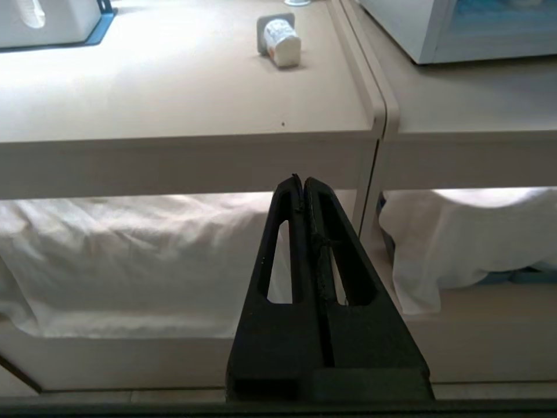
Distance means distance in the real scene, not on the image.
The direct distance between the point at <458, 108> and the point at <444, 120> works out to 3.9 centimetres.
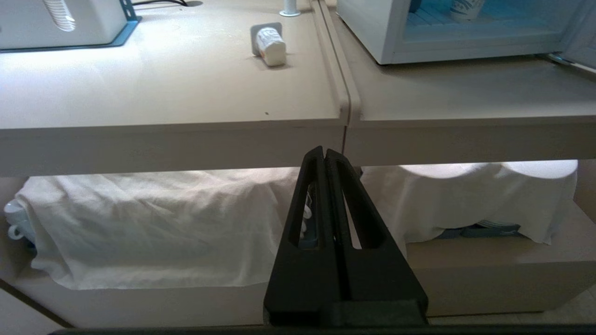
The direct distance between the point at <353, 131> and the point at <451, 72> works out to 24.4 centimetres.
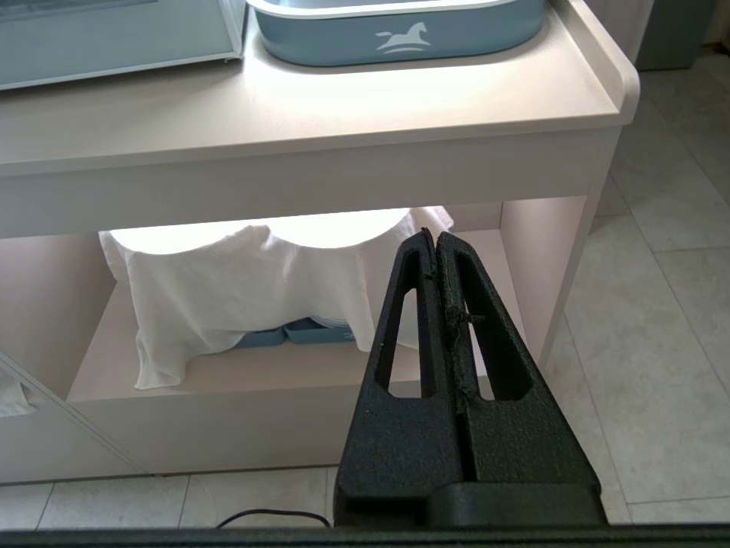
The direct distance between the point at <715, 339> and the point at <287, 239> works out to 116.2 centimetres.
